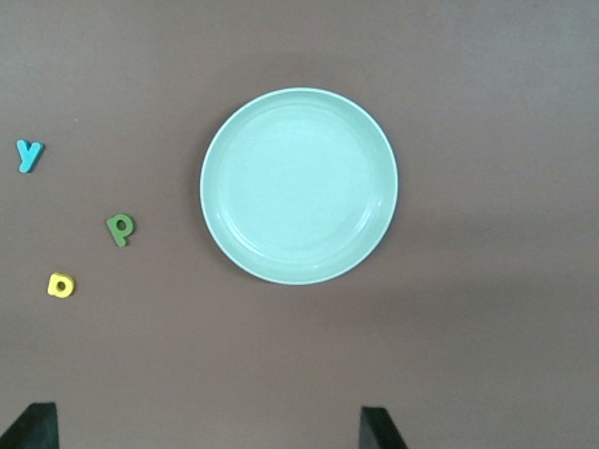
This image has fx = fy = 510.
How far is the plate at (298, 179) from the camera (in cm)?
51.8
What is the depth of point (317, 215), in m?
0.541
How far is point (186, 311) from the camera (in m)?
0.565
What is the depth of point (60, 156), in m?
0.525
